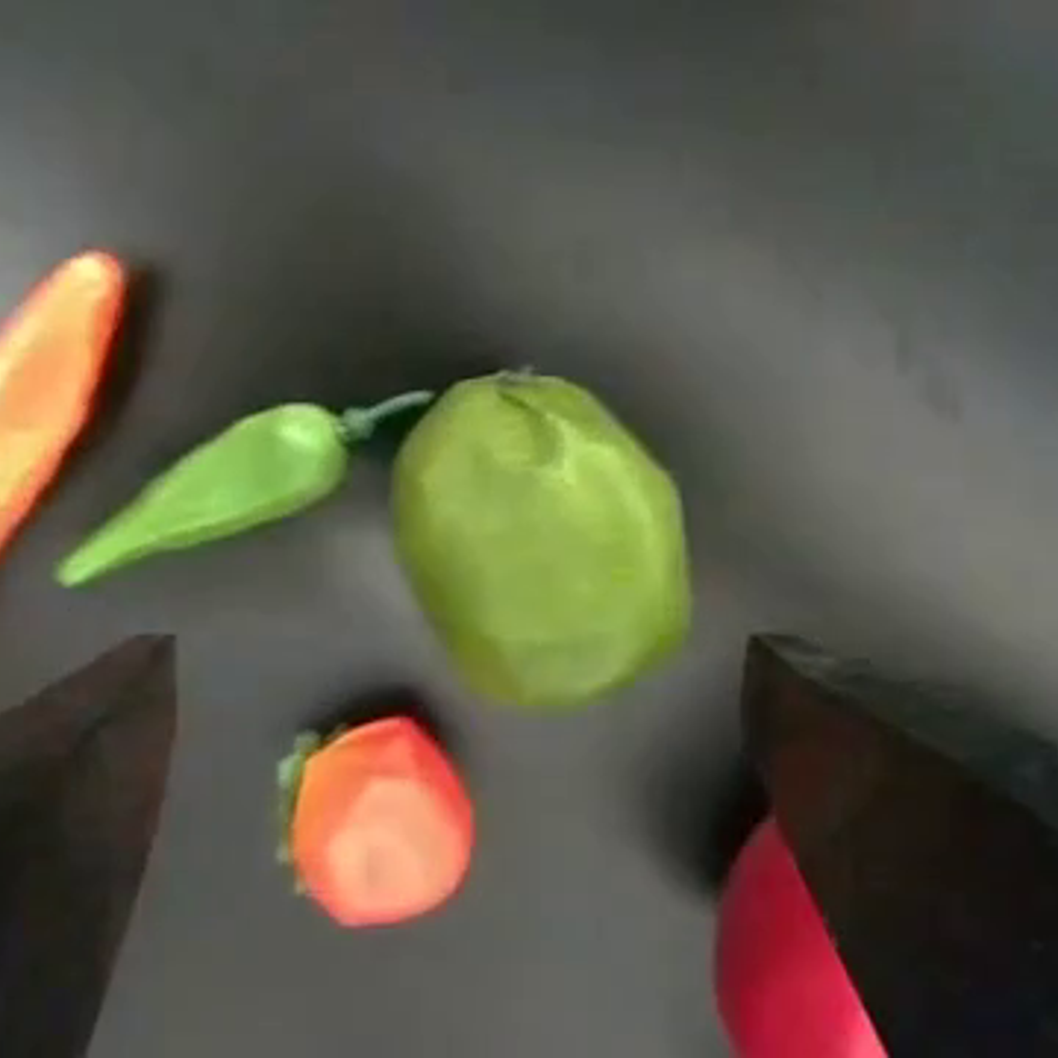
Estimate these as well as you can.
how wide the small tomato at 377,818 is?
around 32mm
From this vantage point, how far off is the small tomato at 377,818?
around 160mm
